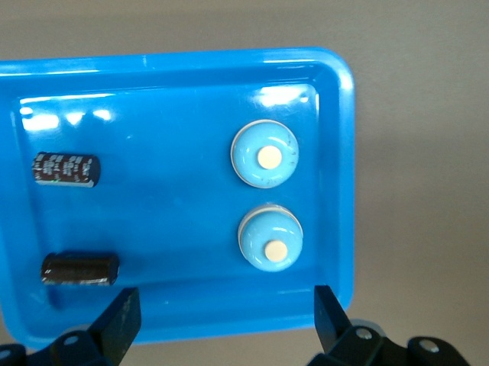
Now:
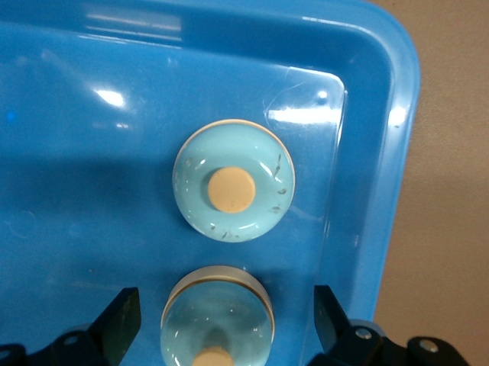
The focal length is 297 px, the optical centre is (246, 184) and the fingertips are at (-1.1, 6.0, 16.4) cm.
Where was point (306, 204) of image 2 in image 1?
[306, 158]
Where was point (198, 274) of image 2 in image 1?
[253, 211]
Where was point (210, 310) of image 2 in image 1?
[267, 226]
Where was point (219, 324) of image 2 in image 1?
[273, 232]
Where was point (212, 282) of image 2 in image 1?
[263, 213]
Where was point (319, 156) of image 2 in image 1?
[309, 131]
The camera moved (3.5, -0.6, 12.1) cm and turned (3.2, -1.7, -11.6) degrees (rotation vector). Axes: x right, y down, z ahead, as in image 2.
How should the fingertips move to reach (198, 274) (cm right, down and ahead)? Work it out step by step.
In image 1: (253, 211)
Lens distortion: small
With the camera's turn undone = (253, 211) rotated by (-3.2, 1.7, 11.6) degrees = (255, 230)
Parallax in x = 255 - 198 = 57 px
Pixels from centre = 255 - 246 = 9 px
Depth = (focal length * move right - pixels from centre * move ahead) / parallax = (297 * 3.5 - 9 * 12.1) / 57 = (1039.5 - 108.9) / 57 = 930.6 / 57 = 16.3 cm
Right of the camera = (x - centre x) * depth / focal length = (198 - 246) * 16.3 / 297 = -2.6 cm
Down from the camera = (y - centre y) * depth / focal length = (274 - 184) * 16.3 / 297 = 4.9 cm
Offset = (right, down, depth) - fingertips = (-2.6, 4.9, 16.3) - (-1.1, 6.0, 16.4) = (-1.5, -1.1, -0.1) cm
Between the fingers? yes
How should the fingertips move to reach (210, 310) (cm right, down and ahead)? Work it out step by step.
In image 1: (267, 226)
Lens distortion: small
With the camera's turn undone = (267, 226) rotated by (-3.2, 1.7, 11.6) degrees = (265, 247)
Parallax in y = 247 - 310 = -63 px
Pixels from centre = 247 - 184 = 63 px
Depth = (focal length * move down - pixels from centre * move ahead) / parallax = (297 * (-0.6) - 63 * 12.1) / (-63) = (-178.2 - 762.3) / (-63) = -940.5 / (-63) = 14.9 cm
Right of the camera = (x - centre x) * depth / focal length = (210 - 246) * 14.9 / 297 = -1.8 cm
Down from the camera = (y - centre y) * depth / focal length = (310 - 184) * 14.9 / 297 = 6.3 cm
Offset = (right, down, depth) - fingertips = (-1.8, 6.3, 14.9) - (-1.1, 6.0, 16.4) = (-0.7, 0.3, -1.5) cm
Between the fingers? yes
